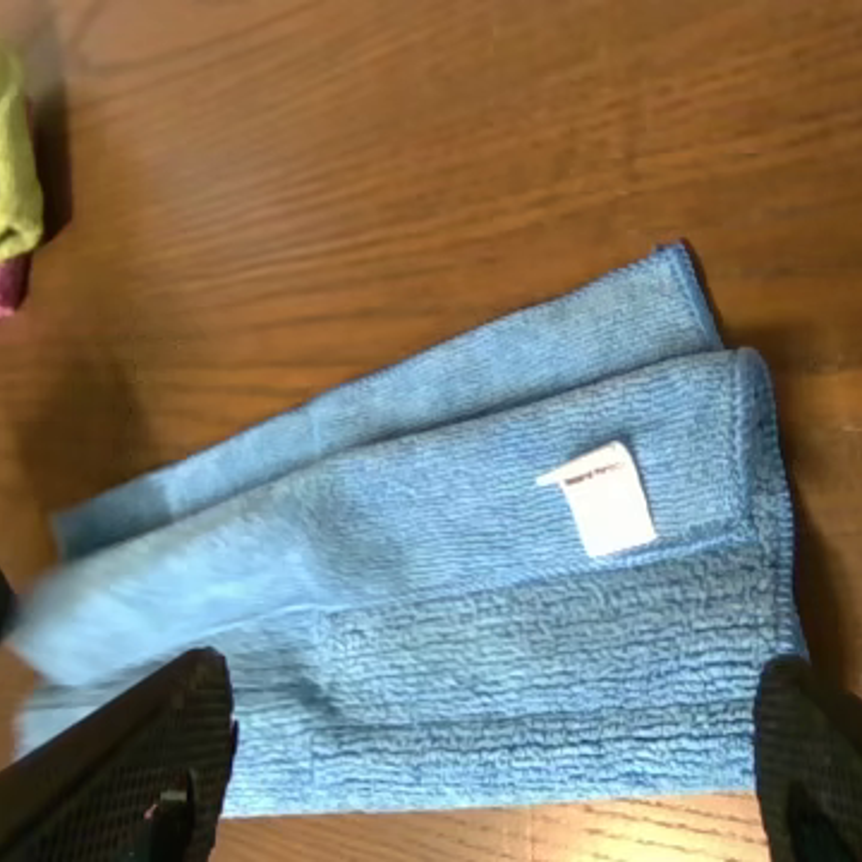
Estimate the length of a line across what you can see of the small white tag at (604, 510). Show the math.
True size ≈ 2.6 cm
Opposite edges: (578, 458), (624, 550)
Apparent size = √((624 - 578)² + (550 - 458)²) = 103 px
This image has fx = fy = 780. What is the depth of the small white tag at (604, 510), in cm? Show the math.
Depth = focal length × true size / apparent size = 780 × 2.6 / 103 = 19.7 cm
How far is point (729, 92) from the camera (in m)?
0.216
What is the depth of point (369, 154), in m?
0.290
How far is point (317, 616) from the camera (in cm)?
25.5
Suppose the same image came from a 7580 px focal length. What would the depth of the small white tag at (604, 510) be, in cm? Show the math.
Depth = focal length × true size / apparent size = 7580 × 2.6 / 103 = 191.3 cm
